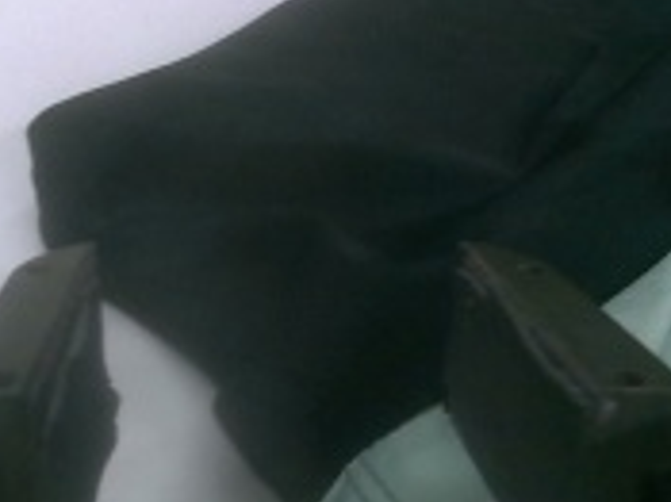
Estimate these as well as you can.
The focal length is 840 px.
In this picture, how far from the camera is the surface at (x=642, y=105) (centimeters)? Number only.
17.7

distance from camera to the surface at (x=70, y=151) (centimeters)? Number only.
15.9

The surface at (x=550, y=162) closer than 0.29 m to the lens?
yes

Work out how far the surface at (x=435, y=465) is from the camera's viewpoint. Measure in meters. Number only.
0.126

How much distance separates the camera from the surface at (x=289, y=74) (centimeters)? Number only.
17.8

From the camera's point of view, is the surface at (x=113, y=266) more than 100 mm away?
yes

